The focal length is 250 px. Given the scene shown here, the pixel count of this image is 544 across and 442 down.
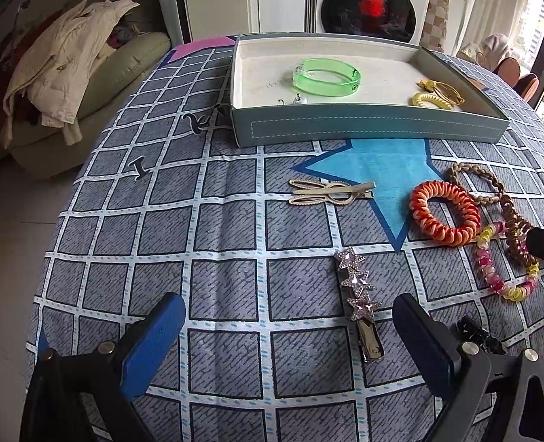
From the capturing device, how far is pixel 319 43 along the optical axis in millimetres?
284

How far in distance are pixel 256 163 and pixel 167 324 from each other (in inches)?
4.86

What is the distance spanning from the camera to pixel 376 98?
0.22 meters

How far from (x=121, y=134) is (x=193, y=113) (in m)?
0.09

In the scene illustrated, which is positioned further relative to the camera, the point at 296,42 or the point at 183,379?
the point at 296,42

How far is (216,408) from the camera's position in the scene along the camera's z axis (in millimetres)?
93

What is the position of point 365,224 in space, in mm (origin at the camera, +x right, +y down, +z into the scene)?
(57, 2, 144)

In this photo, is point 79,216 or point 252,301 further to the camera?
point 79,216

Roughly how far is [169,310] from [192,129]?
0.17m

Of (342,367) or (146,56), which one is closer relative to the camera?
(342,367)

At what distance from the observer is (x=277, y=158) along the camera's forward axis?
17.7cm

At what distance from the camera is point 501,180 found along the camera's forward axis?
161mm

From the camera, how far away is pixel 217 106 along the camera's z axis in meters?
0.22

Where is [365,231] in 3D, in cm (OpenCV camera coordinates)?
(5.6, 0.6, 14.1)

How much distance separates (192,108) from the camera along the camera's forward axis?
23.0cm

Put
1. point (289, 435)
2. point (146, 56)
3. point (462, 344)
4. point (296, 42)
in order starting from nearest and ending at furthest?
1. point (462, 344)
2. point (289, 435)
3. point (296, 42)
4. point (146, 56)

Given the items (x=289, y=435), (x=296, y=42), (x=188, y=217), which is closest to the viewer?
(x=289, y=435)

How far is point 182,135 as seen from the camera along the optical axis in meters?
0.21

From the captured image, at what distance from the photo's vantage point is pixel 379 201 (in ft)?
0.50

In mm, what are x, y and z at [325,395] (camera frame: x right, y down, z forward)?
(24, 82, 94)

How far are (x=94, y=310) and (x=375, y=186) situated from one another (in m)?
0.21

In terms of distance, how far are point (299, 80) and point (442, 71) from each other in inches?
9.09

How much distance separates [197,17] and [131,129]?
904 millimetres
